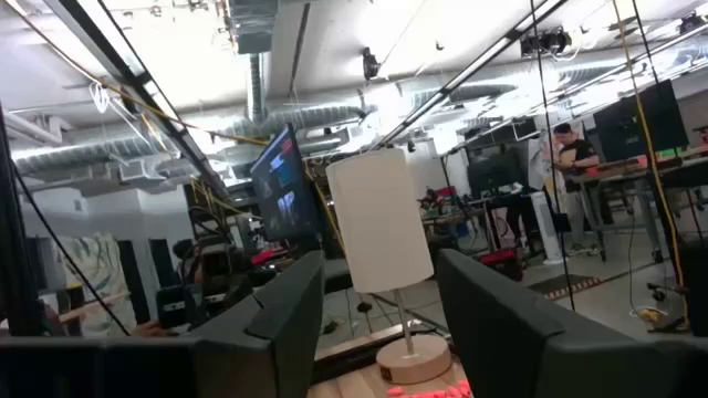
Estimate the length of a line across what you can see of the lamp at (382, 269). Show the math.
Physical span ≈ 14.5 cm
Opposite edges: (352, 277), (429, 258)
Span in the image = sqrt((429 - 352)^2 + (277 - 258)^2) = 79 px
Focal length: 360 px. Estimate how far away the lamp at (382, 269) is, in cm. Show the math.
Distance = focal length * physical span / span in the image = 360 * 14.5 / 79 = 66.1 cm
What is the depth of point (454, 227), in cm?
488.3
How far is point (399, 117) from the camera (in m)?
5.162
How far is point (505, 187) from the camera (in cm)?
491.9
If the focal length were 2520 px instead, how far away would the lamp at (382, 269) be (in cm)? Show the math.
Distance = focal length * physical span / span in the image = 2520 * 14.5 / 79 = 462.5 cm
